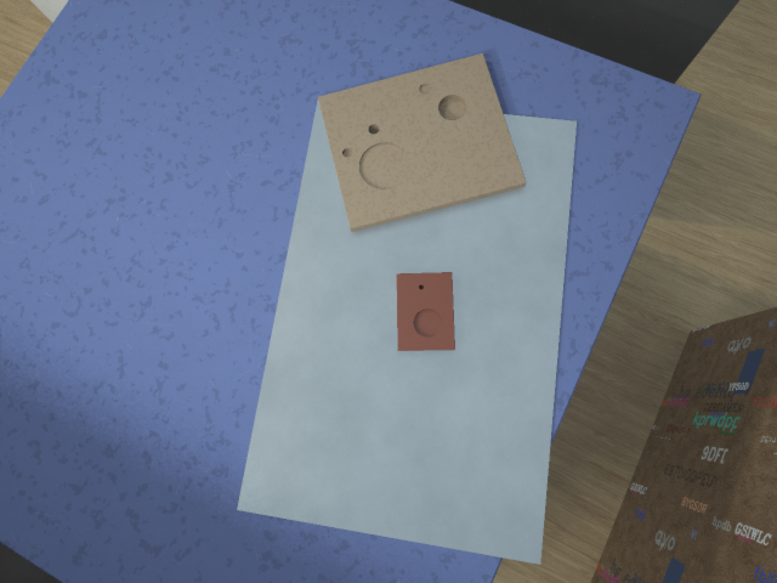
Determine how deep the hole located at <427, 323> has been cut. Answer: 0.4 cm
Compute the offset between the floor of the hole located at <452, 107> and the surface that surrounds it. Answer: 0.9 cm
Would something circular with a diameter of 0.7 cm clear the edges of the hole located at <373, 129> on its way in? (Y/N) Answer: Y
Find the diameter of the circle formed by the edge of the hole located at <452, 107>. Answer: 3.0 cm
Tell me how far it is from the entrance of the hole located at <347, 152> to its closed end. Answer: 0.5 cm
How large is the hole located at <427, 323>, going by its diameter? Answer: 2.7 cm
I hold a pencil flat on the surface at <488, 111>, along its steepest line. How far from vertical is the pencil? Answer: 90°
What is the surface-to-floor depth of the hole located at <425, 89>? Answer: 0.3 cm
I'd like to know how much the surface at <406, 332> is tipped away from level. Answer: 0°
